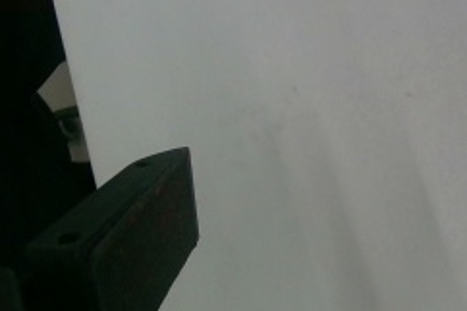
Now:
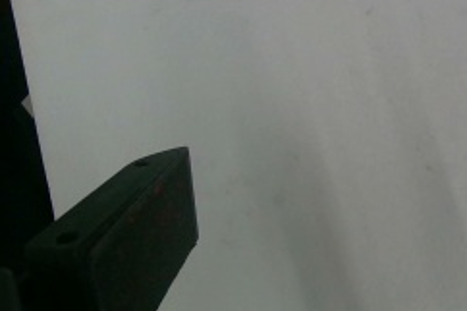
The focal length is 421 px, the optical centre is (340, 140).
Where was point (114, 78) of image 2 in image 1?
[137, 29]
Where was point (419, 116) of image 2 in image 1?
[400, 52]
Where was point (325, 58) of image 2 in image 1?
[318, 6]
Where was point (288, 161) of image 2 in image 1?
[289, 93]
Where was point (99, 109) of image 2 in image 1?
[124, 55]
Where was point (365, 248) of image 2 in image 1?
[357, 164]
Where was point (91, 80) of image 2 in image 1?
[117, 31]
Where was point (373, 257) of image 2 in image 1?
[364, 172]
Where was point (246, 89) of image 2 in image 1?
[250, 34]
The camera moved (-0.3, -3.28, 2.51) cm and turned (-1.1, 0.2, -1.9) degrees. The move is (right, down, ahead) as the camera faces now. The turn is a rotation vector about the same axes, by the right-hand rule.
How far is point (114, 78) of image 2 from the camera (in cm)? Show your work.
Match in image 1: (137, 29)
Lens distortion: small
Corrected for the turn = (137, 29) rotated by (1.1, -0.2, 1.9) degrees = (138, 13)
Shift in y = 13 - 78 = -65 px
Pixels from centre = 13 - 140 = -127 px
Depth = (focal length × move down - pixels from centre × move ahead) / shift = (421 × (-3.28) - (-127) × 2.51) / (-65) = (-1380.88 - (-318.77)) / (-65) = -1062.11 / (-65) = 16.3 cm
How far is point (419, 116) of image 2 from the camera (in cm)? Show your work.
Match in image 1: (400, 52)
Lens distortion: small
Corrected for the turn = (400, 52) rotated by (1.1, -0.2, 1.9) degrees = (402, 46)
Shift in y = 46 - 116 = -70 px
Pixels from centre = 46 - 140 = -94 px
Depth = (focal length × move down - pixels from centre × move ahead) / shift = (421 × (-3.28) - (-94) × 2.51) / (-70) = (-1380.88 - (-235.94)) / (-70) = -1144.94 / (-70) = 16.4 cm
